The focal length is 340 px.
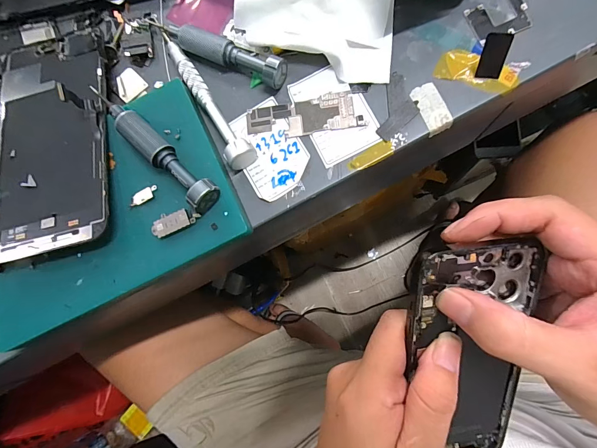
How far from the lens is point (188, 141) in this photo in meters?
0.20

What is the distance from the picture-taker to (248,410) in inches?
15.31

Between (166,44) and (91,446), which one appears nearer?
(166,44)

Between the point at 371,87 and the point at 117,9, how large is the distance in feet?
0.61

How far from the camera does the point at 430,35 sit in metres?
0.21

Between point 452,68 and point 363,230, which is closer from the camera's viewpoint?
point 452,68

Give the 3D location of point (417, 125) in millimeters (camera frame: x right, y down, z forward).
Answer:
(71, -59, 199)

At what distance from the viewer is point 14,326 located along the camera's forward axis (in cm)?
19.8

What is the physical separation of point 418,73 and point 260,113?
0.10m

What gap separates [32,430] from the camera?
71.8 cm

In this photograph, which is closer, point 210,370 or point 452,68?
point 452,68

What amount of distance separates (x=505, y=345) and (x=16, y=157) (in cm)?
29.0

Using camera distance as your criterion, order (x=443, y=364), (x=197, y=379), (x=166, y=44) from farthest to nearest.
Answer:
(x=197, y=379)
(x=166, y=44)
(x=443, y=364)

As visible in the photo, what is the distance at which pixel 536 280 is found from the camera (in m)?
0.19

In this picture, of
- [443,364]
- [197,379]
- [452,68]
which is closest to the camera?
[443,364]

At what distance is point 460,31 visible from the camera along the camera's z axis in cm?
20.4

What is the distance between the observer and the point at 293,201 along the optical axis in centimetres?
20.4

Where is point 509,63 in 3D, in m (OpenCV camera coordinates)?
(0.124, -0.094, 0.196)

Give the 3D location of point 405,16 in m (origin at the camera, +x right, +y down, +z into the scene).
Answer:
(0.067, -0.130, 0.211)

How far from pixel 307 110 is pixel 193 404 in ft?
1.17

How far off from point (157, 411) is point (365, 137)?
1.299 ft

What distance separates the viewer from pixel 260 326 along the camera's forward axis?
589 millimetres

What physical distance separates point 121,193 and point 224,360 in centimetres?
29.4
